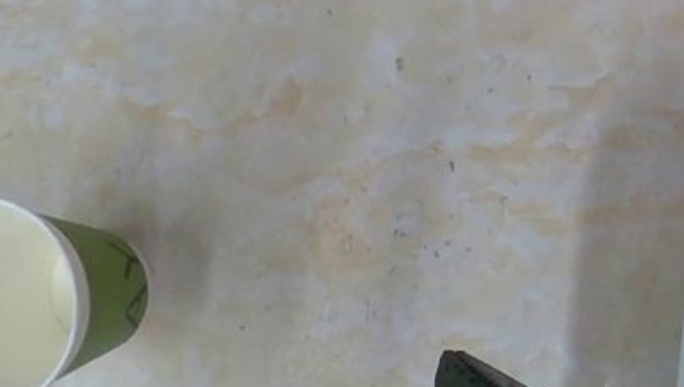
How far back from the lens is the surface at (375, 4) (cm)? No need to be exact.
38cm
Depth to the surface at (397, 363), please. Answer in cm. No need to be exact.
37cm
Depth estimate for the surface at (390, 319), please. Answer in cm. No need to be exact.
37cm
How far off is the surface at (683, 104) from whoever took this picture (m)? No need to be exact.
0.36m
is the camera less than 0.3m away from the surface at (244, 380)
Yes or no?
no
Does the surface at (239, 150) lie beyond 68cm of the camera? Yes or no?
no
